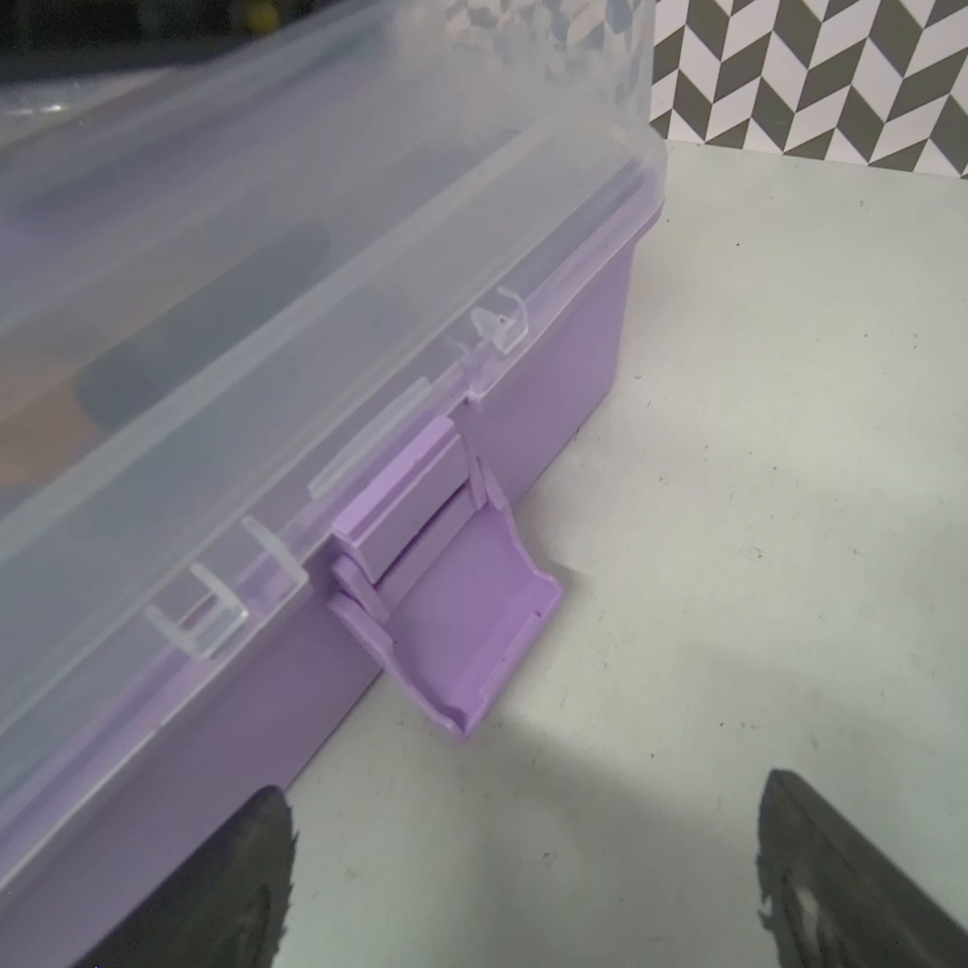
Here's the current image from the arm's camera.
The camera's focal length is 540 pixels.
gripper pushed 3cm where it points... still short of the purple latch at <443, 599>? Yes or no?

yes

The purple latch at <443, 599> — how much sideways and how much up or down to line up? Reply in plain English.

The offset is 1.1cm left and 0.4cm up.

